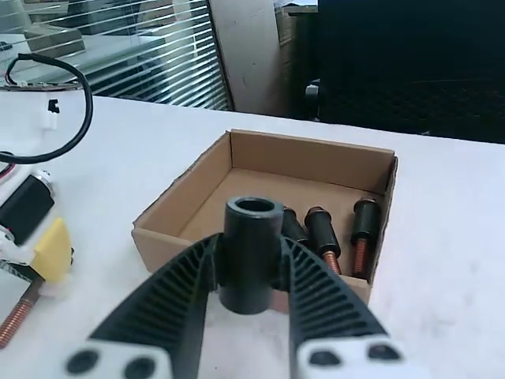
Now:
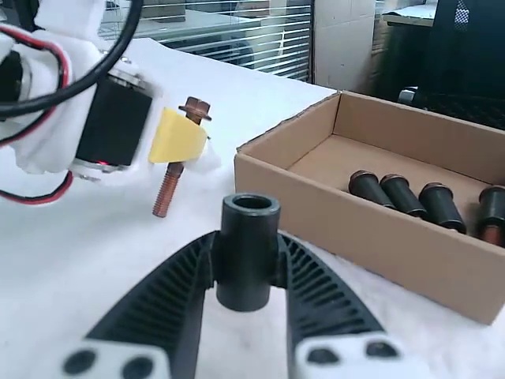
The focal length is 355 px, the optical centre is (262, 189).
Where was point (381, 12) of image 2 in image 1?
[281, 4]
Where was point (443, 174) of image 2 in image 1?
[326, 189]
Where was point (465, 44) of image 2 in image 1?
[348, 39]
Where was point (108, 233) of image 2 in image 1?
[29, 330]
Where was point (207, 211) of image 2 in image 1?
[121, 281]
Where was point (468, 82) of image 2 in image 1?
[359, 72]
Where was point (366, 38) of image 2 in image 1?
[271, 32]
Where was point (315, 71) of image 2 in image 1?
[228, 77]
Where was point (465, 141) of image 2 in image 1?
[339, 159]
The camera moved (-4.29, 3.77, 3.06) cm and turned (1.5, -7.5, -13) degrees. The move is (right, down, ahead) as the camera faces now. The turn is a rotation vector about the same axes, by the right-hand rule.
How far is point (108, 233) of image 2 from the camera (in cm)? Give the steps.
Same point in image 1: (29, 330)
Lens distortion: small
With the camera's turn undone = (29, 330) rotated by (-1.5, 7.5, 13) degrees = (65, 282)
Disparity in y = 282 − 233 = 49 px
Pixels from centre = 282 − 189 = 93 px
Depth = (focal length × move down − pixels from centre × move ahead) / disparity = (355 × 3.77 − 93 × 3.06) / 49 = (1338.35 − 284.58) / 49 = 1053.77 / 49 = 21.5 cm
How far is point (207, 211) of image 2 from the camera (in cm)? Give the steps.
Same point in image 1: (121, 281)
Lens distortion: small
With the camera's turn undone = (121, 281) rotated by (-1.5, 7.5, 13) degrees = (154, 259)
Disparity in x = 154 − 207 = -53 px
Pixels from centre = 154 − 262 = -108 px
Depth = (focal length × move right − pixels from centre × move ahead) / disparity = (355 × (-4.29) − (-108) × 3.06) / (-53) = (-1522.95 − (-330.48)) / (-53) = -1192.47 / (-53) = 22.5 cm
